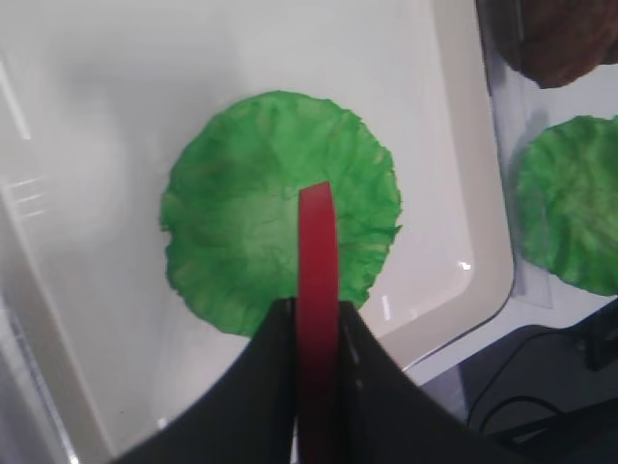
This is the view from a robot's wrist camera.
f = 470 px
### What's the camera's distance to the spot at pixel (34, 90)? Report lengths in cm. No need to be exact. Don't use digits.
Twenty centimetres

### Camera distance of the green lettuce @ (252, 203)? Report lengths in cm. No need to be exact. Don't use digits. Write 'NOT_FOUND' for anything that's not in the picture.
Twenty-two centimetres

